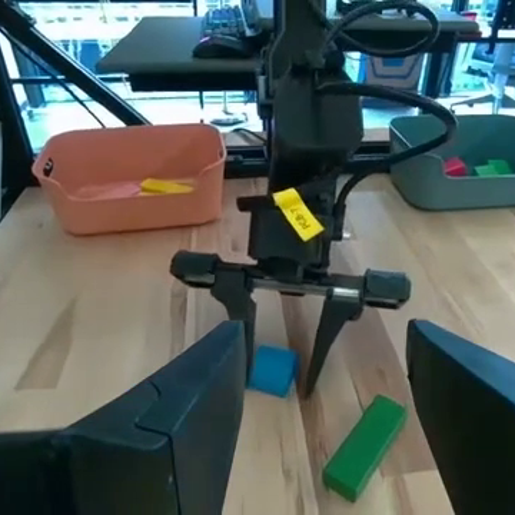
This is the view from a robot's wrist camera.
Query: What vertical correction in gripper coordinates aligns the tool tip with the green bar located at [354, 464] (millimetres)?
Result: For the arm to point straight at the green bar located at [354, 464], its up/down shift in the gripper frame is 167 millimetres down.
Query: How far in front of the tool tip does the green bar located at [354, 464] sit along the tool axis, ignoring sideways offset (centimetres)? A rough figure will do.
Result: Something like 13 centimetres.
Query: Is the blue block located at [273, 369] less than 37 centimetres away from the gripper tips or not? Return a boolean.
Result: true
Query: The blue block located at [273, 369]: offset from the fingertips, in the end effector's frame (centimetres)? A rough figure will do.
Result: The gripper should go 2 centimetres left, 15 centimetres down and 20 centimetres forward.
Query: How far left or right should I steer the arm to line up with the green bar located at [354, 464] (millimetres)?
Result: Just about 31 millimetres right.
